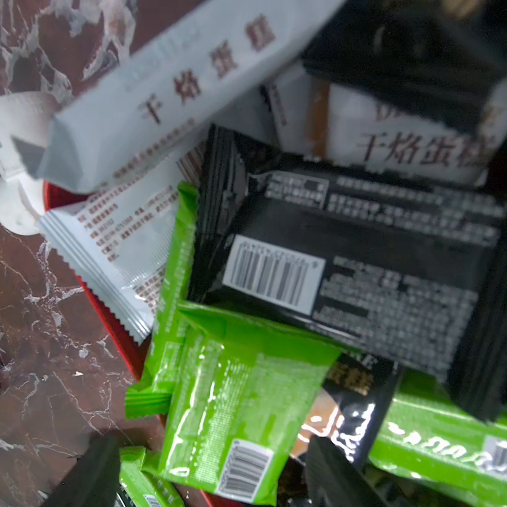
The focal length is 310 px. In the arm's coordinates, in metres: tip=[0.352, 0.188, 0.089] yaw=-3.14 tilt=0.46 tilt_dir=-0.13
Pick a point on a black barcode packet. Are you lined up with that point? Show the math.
Black barcode packet: pixel (356, 255)
Where the gripper would land: (225, 427)
Error right in the image ≈ 0.029 m
Error up in the image ≈ 0.057 m
Image right, in the arm's axes = (cos(yaw), sin(yaw)) = (cos(-3.14), sin(-3.14)) = (-1.000, -0.002)
Image up, in the arm's axes = (-sin(yaw), cos(yaw)) = (0.002, -1.000)
Move = error right · image right + error up · image up = 0.029 · (-1.000, -0.002) + 0.057 · (0.002, -1.000) = (-0.029, -0.057) m
New position = tip + move = (0.352, 0.188) + (-0.029, -0.057) = (0.323, 0.131) m
Distance to move = √((-0.029)² + (-0.057)²) = 0.064 m
Lined up (within 0.02 m)? 0.064 ≥ 0.02, so no
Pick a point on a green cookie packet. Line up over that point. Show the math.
Green cookie packet: pixel (254, 363)
Where the gripper would land: (225, 427)
Error right in the image ≈ 0.007 m
Error up in the image ≈ 0.025 m
Image right, in the arm's axes = (cos(yaw), sin(yaw)) = (cos(-3.14), sin(-3.14)) = (-1.000, -0.002)
Image up, in the arm's axes = (-sin(yaw), cos(yaw)) = (0.002, -1.000)
Move = error right · image right + error up · image up = 0.007 · (-1.000, -0.002) + 0.025 · (0.002, -1.000) = (-0.007, -0.025) m
New position = tip + move = (0.352, 0.188) + (-0.007, -0.025) = (0.345, 0.163) m
Distance to move = √((-0.007)² + (-0.025)²) = 0.026 m
Lined up already (within 0.02 m)? 0.026 ≥ 0.02, so no
